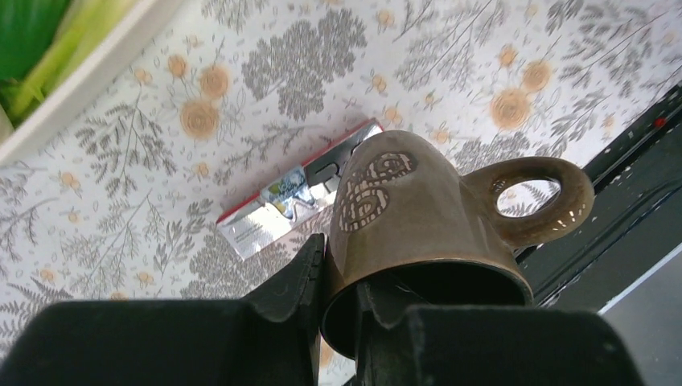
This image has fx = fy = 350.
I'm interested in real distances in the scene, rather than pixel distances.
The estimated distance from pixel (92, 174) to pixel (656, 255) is 64.7cm.
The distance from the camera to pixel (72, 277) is 38.9cm.
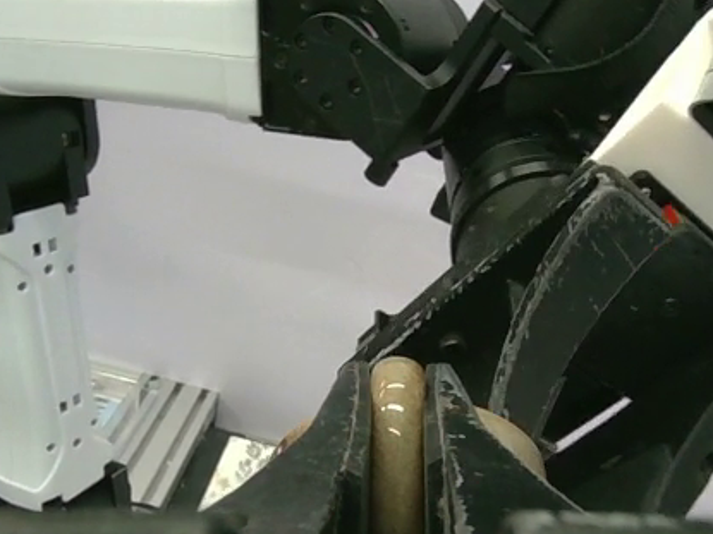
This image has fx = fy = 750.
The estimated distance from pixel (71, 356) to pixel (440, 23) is 31.9cm.
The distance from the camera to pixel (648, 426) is 20.0cm.
